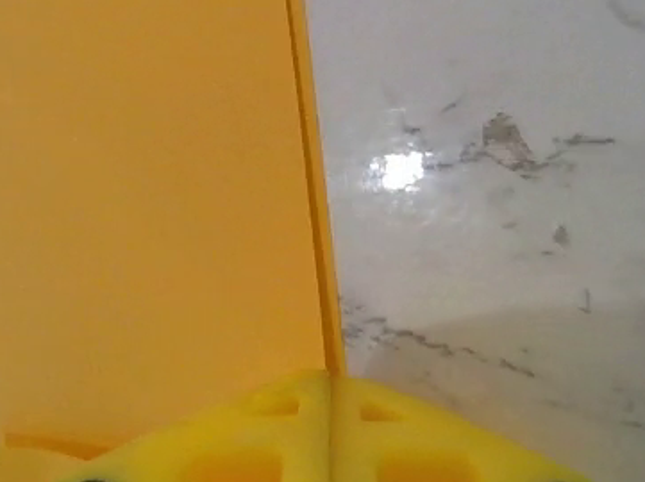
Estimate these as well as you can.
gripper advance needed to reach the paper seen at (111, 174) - 0.039 metres
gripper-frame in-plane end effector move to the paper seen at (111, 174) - left 0.039 metres, up 0.015 metres
